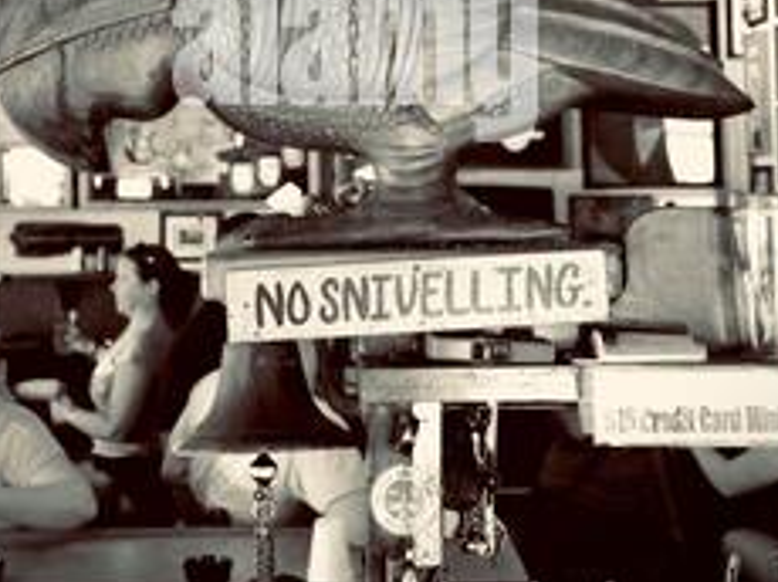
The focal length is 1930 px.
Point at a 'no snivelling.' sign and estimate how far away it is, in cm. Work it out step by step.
Position in the image: (417, 296)
Opposite edges: (228, 302), (607, 285)
Apparent size = √((607 − 228)² + (302 − 285)²) = 379 px
Real size ≈ 46.7 cm
Depth = focal length × real size ÷ apparent size = 1930 × 46.7 ÷ 379 = 237.8 cm
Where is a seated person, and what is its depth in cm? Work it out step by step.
Position in the image: (130, 387)
Opposite edges: (116, 519), (147, 248)
Apparent size = √((147 − 116)² + (519 − 248)²) = 273 px
Real size ≈ 64.8 cm
Depth = focal length × real size ÷ apparent size = 1930 × 64.8 ÷ 273 = 458.1 cm
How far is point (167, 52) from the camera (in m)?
2.31
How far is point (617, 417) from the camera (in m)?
2.40
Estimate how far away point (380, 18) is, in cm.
236.0
